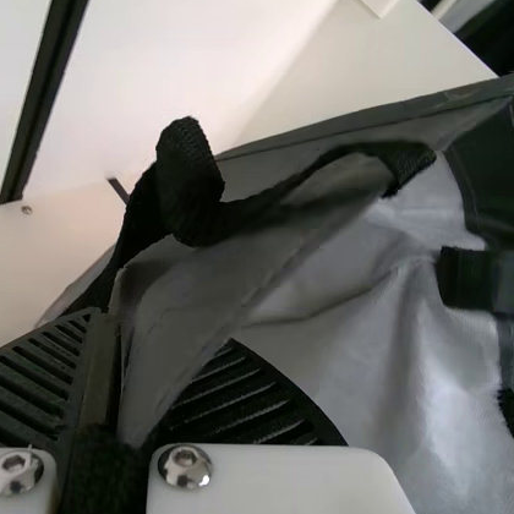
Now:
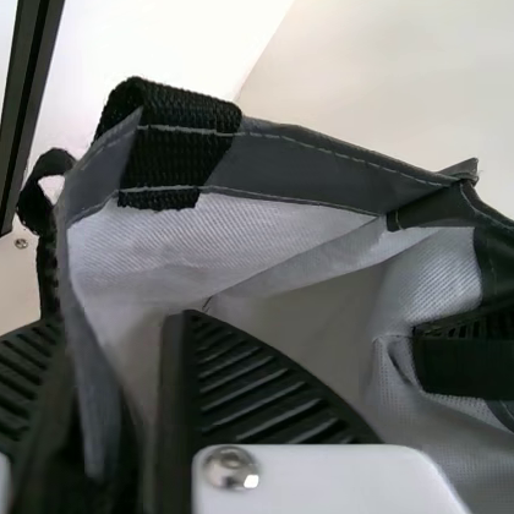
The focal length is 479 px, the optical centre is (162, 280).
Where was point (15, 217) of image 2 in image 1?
[25, 193]
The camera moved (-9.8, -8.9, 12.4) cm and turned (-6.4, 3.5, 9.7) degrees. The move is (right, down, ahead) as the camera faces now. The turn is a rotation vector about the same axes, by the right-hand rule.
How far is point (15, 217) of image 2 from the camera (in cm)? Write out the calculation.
Match in image 1: (25, 193)
Lens distortion: small
Corrected for the turn = (25, 193) rotated by (6.4, -3.5, -9.7) degrees = (-29, 162)
Parallax in y = 162 - 217 = -55 px
Pixels from centre = 162 - 280 = -118 px
Depth = (focal length × move down - pixels from centre × move ahead) / parallax = (479 × (-8.9) - (-118) × 12.4) / (-55) = (-4263.1 - (-1463.2)) / (-55) = -2799.9 / (-55) = 50.9 cm
